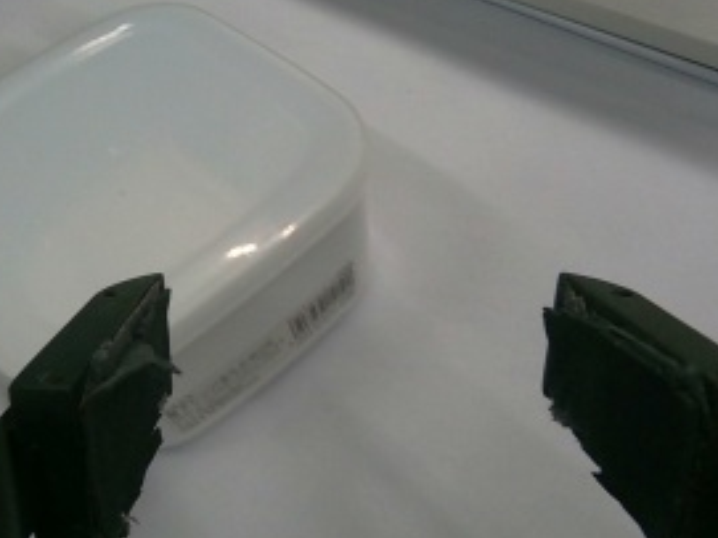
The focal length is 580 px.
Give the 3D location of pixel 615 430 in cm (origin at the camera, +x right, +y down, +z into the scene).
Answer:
(3.7, 2.3, 8.6)

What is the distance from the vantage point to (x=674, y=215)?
8.19 inches

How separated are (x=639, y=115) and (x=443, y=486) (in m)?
0.164

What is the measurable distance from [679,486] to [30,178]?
170 mm

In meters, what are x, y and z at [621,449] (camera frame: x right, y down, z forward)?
(0.037, 0.026, 0.085)

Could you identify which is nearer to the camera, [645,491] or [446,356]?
[645,491]

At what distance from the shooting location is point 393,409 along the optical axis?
18.0cm

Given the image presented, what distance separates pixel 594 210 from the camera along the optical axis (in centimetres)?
21.3

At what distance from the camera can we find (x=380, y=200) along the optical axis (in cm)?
22.5

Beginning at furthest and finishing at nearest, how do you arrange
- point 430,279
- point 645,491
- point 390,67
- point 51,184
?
point 390,67 > point 430,279 > point 51,184 > point 645,491

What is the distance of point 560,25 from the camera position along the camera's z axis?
0.264 meters

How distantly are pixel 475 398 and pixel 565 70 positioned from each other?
0.153 meters

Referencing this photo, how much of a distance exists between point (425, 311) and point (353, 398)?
0.039 m

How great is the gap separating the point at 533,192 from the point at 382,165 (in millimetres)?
58

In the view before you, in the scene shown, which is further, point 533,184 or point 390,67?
point 390,67

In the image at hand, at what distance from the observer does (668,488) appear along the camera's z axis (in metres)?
0.076

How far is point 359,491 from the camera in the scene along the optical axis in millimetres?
167

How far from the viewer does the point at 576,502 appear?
0.161 m

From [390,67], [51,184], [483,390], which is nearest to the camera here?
[51,184]

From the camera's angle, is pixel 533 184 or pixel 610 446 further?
pixel 533 184

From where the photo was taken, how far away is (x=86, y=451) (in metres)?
0.065

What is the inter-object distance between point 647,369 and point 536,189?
150 millimetres

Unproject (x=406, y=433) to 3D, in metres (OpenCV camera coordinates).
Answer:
(0.014, 0.050, 0.175)
